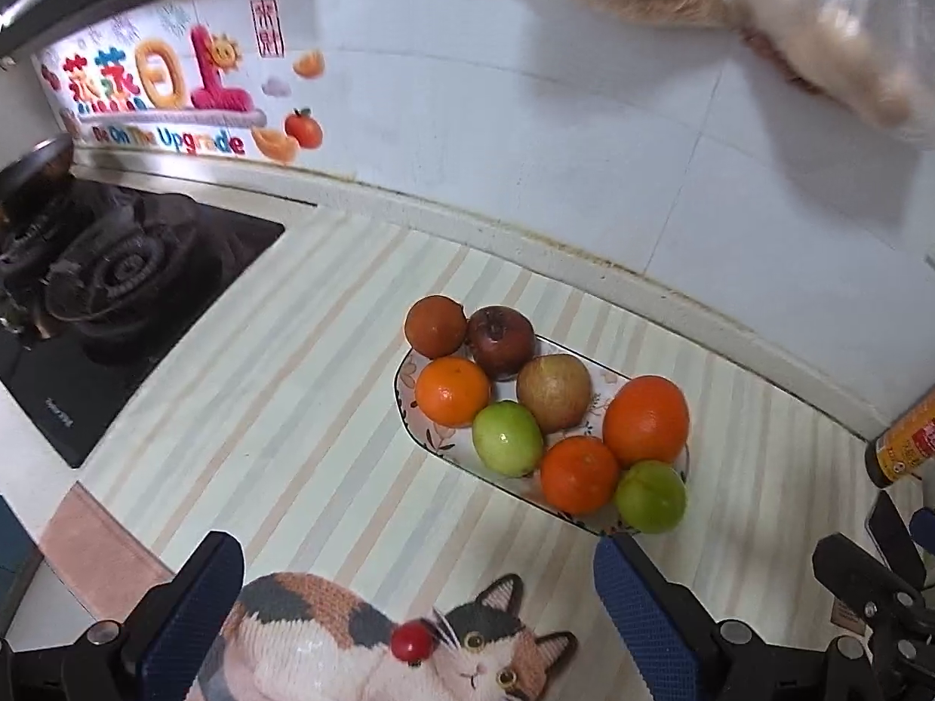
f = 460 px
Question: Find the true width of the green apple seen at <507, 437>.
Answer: About 5.2cm.

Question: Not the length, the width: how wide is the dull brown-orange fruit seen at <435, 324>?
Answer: roughly 5.2cm

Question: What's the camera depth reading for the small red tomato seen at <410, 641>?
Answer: The depth is 30.3cm.

